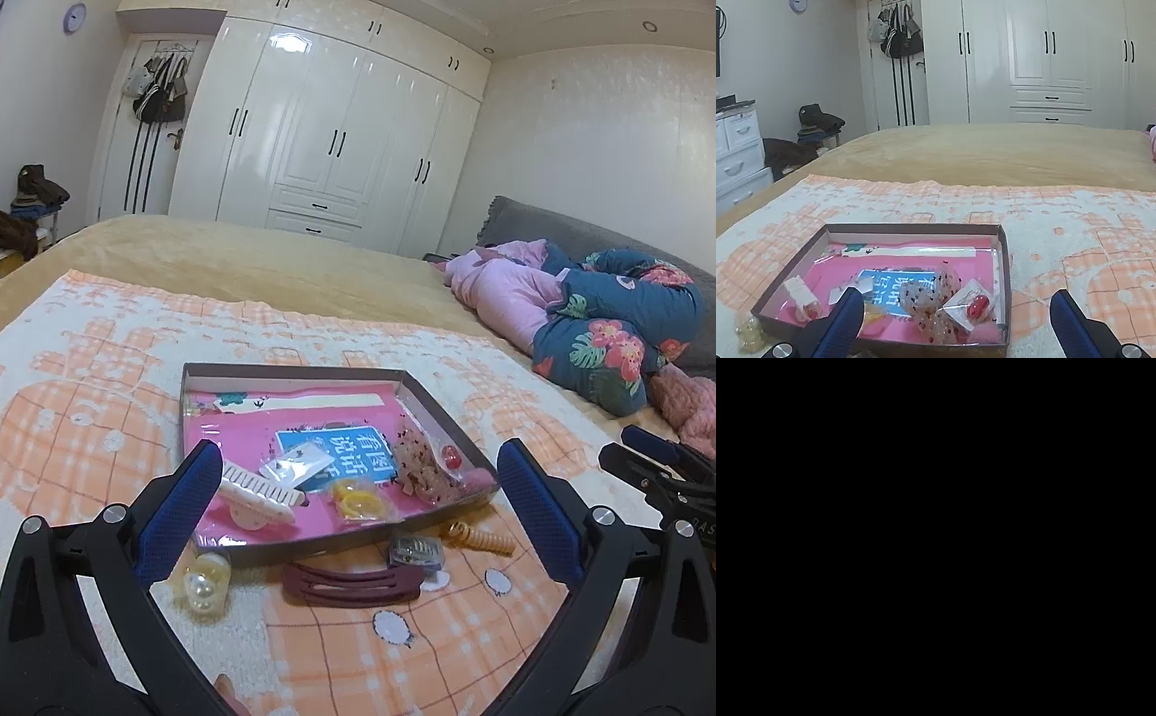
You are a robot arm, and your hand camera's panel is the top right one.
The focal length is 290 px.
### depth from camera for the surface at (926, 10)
247.6 centimetres.

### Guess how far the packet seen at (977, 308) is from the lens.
27.1 centimetres.

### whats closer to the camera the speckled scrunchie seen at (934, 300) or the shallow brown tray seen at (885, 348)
The shallow brown tray.

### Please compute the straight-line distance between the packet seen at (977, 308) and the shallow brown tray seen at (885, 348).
10.3 centimetres.

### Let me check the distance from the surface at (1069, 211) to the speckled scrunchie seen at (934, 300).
35.3 centimetres.

